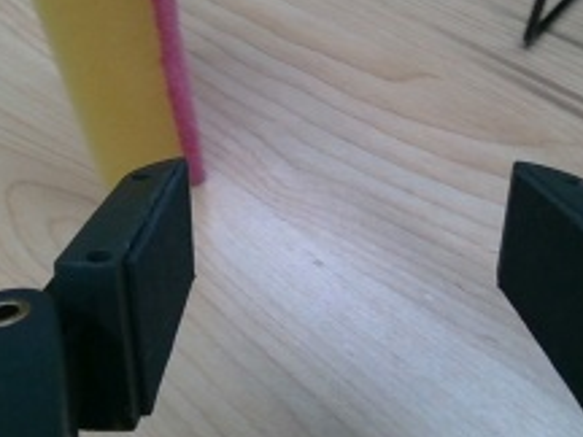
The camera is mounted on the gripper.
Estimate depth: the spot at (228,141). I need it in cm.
About 19.7cm.
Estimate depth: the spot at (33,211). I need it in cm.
About 18.1cm.
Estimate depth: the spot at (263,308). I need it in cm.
About 16.3cm.
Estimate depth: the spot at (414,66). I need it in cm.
About 21.7cm.
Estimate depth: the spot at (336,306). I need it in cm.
About 16.3cm.
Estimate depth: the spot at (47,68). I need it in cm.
About 21.8cm.
